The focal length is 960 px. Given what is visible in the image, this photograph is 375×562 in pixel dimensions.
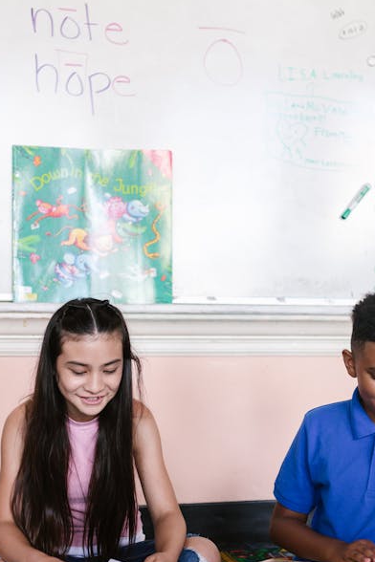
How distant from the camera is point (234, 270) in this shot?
9.38 ft

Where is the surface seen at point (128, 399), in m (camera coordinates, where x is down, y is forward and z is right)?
(0.23, 1.87, -0.12)

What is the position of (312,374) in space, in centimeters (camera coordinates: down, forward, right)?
(29, 294, 39)

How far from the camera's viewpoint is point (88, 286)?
2747 millimetres

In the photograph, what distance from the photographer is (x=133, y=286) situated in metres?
2.78

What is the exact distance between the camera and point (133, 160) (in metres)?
2.79

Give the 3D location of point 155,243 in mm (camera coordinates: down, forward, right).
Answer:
(-107, 2799, -92)

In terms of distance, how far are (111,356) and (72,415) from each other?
7.3 inches

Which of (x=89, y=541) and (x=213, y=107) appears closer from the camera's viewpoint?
(x=89, y=541)

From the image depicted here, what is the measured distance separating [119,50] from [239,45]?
36 cm

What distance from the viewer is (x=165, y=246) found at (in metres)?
2.81

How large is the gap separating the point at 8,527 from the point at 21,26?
1.52 m

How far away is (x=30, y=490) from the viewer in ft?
5.93

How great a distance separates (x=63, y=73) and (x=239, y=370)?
993mm

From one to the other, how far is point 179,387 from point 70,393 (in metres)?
1.06

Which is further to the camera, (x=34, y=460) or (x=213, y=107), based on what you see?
(x=213, y=107)

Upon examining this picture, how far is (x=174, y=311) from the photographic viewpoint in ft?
9.15

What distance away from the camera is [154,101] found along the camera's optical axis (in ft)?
9.24

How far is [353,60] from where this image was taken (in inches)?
117

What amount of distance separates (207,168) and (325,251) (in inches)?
17.3

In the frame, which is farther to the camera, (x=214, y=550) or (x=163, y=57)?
(x=163, y=57)
